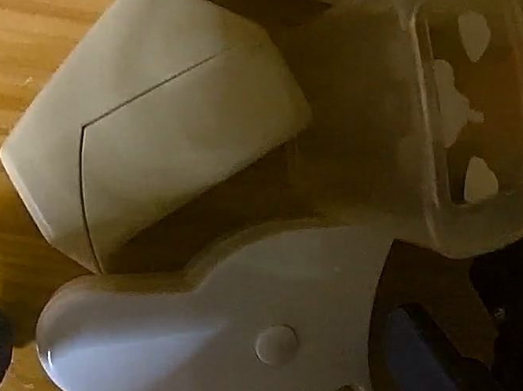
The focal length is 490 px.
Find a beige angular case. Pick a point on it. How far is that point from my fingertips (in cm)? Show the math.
Where the fingertips would meet: at (189, 302), depth ≈ 13.1 cm
Beige angular case: at (153, 129), depth ≈ 9.6 cm
Forward = object depth - fingertip depth = 9.6 - 13.1 = -3.5 cm
Right of the fingertips ≈ -0.7 cm
Down from the fingertips ≈ -4.4 cm
Total distance = sqrt(forward^2 + right^2 + down^2) = sqrt((-3.5)^2 + (-0.7)^2 + (-4.4)^2) = 5.7 cm
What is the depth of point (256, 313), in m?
0.107
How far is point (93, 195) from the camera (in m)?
0.097
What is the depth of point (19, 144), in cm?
9.6
